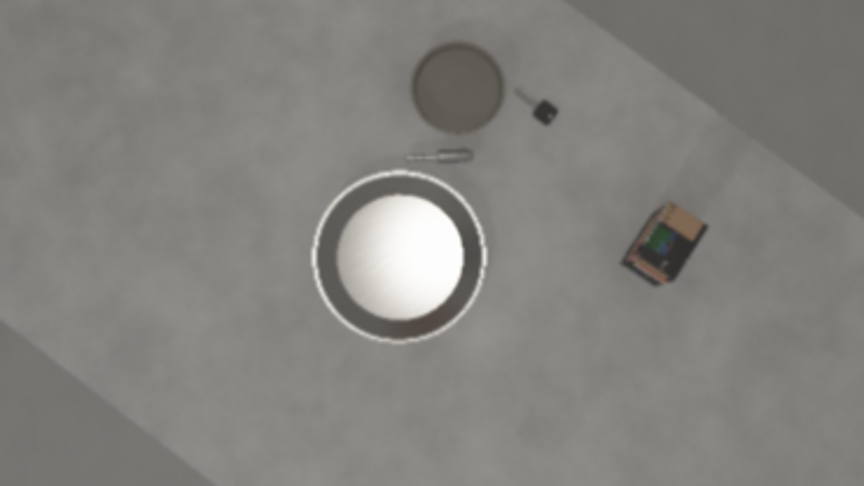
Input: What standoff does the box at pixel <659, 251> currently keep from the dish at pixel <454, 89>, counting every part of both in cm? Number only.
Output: 16.9
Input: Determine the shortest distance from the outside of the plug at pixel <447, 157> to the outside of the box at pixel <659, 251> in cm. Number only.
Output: 16.5
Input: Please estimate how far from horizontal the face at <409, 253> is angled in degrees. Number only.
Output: 0
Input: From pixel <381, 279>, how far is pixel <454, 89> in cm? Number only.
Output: 18.9
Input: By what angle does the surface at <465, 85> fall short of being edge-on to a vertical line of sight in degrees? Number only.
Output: 90
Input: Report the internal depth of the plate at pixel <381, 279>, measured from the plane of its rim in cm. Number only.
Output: 0.8
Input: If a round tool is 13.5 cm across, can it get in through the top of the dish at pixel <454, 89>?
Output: No
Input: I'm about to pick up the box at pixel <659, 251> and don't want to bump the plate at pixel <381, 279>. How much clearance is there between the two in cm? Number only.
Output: 12.5
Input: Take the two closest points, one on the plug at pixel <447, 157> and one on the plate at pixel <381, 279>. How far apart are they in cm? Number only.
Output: 1.1
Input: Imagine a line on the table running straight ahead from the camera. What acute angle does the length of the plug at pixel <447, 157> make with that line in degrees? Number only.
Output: 89
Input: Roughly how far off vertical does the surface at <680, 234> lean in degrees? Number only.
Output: 90
